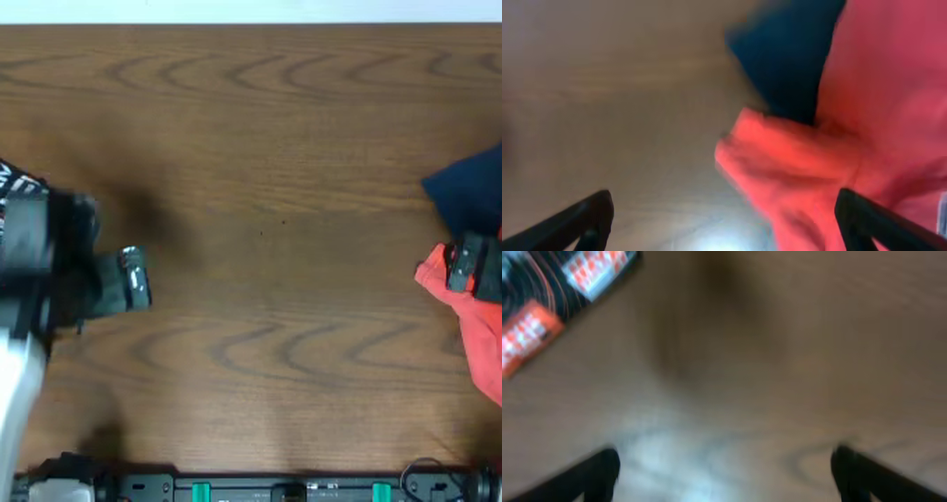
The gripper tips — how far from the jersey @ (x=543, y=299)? 20.7 centimeters.
